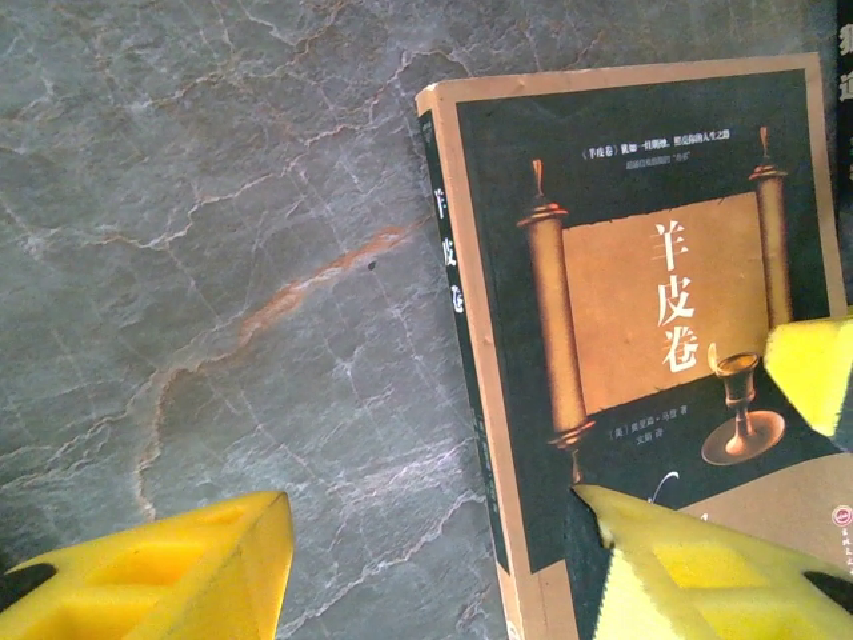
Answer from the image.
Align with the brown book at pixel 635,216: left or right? right
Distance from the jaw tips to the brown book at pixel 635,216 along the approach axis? 9.1 cm
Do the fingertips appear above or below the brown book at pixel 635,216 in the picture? below
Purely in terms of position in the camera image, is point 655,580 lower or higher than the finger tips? lower
